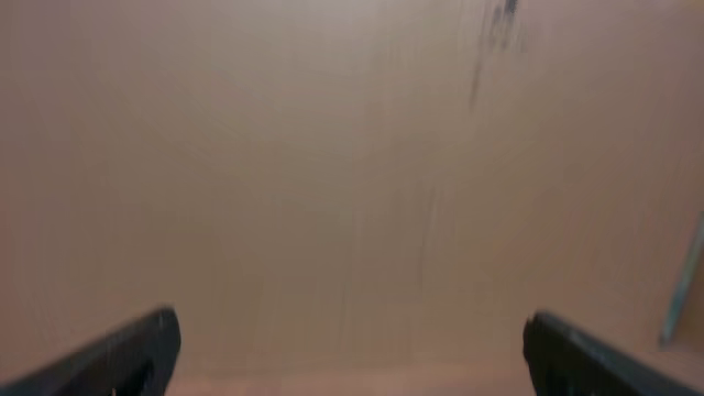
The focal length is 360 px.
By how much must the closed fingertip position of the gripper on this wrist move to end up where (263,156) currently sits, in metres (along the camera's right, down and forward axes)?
(-0.127, -0.094, 0.416)

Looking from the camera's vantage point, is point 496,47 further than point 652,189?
No

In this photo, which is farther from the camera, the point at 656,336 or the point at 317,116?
the point at 656,336

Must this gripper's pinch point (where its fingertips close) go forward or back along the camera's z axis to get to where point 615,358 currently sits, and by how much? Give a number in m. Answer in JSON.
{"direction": "back", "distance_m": 0.028}

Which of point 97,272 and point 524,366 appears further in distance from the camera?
point 524,366

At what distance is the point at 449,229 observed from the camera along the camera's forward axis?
58.6cm

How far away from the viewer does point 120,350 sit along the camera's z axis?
7.1cm

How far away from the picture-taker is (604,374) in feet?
0.219

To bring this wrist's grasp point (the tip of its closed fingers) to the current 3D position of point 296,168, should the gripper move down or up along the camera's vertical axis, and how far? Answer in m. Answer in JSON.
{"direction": "up", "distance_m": 0.078}

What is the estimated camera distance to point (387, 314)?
2.002 ft

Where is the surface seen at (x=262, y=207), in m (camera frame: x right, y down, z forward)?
(-0.135, 0.012, 0.529)

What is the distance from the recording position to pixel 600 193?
2.029 feet

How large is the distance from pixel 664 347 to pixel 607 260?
0.285m

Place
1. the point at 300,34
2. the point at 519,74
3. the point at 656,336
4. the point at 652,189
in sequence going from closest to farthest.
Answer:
1. the point at 300,34
2. the point at 519,74
3. the point at 652,189
4. the point at 656,336

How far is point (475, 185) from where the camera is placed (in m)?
0.574

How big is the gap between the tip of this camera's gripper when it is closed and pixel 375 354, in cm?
58.7

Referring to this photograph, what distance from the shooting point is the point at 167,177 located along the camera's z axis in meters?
0.501

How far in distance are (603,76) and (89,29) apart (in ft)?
2.422

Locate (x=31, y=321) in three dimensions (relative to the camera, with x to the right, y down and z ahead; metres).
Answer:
(-0.486, 0.185, 0.534)

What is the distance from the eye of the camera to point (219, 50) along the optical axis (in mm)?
472

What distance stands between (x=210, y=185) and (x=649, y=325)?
2.901ft

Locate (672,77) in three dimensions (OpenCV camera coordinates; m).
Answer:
(0.525, -0.200, 0.581)

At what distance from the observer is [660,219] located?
657 mm

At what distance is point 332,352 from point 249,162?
0.352m

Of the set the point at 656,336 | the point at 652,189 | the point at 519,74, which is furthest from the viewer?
the point at 656,336

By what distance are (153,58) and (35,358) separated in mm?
493

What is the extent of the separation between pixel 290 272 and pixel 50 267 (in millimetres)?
349
